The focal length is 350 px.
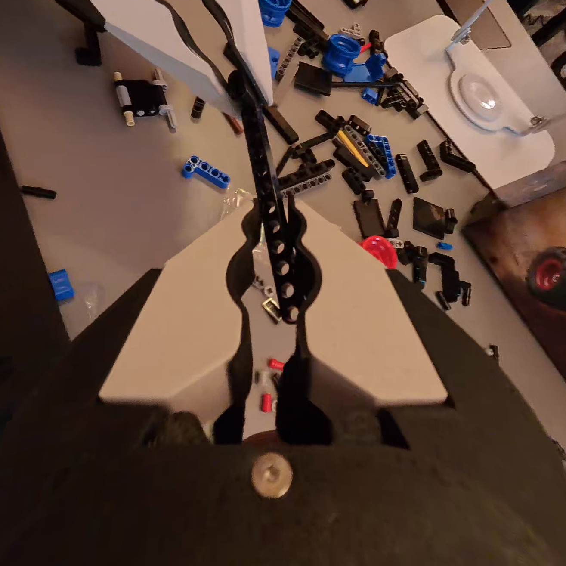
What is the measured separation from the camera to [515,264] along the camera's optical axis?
11.75 inches

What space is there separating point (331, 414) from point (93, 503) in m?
0.045

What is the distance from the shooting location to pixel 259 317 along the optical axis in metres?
0.230

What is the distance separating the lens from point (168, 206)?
0.719 feet

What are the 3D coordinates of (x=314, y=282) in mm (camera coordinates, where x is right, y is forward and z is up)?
(8, 96, 1)

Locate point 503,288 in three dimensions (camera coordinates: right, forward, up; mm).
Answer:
(201, 327, -1)

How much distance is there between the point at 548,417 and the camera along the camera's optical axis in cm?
31.2

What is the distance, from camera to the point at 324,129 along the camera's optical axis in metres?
0.286

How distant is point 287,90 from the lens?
27.8cm

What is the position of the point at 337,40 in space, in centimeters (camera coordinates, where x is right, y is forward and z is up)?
(5.0, 29.3, 22.6)

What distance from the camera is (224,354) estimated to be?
0.073 metres

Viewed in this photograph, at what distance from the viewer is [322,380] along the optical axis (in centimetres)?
7.4

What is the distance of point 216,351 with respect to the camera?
0.243 feet
